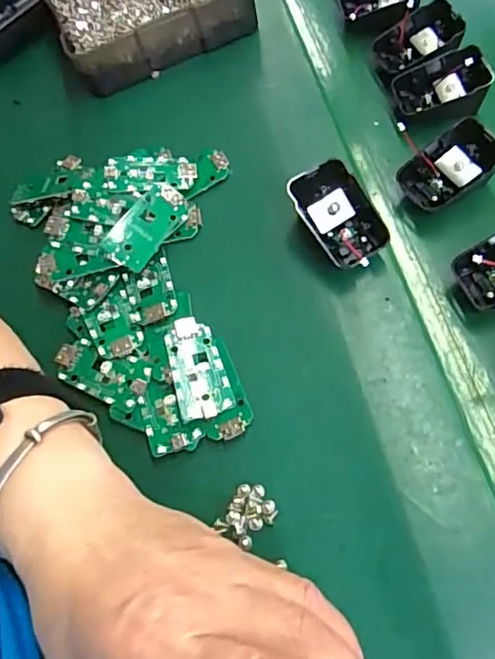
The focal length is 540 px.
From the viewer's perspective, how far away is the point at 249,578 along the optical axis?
21.2cm

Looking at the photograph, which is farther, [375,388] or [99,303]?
[99,303]

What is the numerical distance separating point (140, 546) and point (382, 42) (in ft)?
1.32

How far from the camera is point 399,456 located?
1.016ft

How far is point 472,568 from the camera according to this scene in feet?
0.93

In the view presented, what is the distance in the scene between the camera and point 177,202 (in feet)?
1.25

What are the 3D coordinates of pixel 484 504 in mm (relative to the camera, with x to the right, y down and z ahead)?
(130, 94, 294)

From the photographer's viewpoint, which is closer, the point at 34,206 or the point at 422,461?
the point at 422,461

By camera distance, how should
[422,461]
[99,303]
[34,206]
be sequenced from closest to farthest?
[422,461]
[99,303]
[34,206]

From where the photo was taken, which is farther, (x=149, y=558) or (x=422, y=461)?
(x=422, y=461)

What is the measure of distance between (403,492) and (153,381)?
0.16 metres

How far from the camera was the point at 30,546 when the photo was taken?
0.23 meters

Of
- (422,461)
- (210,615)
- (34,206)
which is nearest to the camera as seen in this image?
(210,615)

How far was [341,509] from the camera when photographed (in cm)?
30.8

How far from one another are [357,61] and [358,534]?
372mm

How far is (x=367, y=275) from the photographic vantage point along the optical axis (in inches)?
14.17

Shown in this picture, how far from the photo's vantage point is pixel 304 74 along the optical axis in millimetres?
426

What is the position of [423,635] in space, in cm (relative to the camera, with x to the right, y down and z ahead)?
(8.8, 15.0, 27.6)

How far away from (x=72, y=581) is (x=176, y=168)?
0.926 feet

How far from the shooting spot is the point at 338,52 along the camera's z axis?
1.486ft

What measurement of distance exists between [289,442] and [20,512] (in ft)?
0.49

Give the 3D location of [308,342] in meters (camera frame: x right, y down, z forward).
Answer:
(0.040, 0.007, 0.344)

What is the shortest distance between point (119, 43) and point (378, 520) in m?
0.39
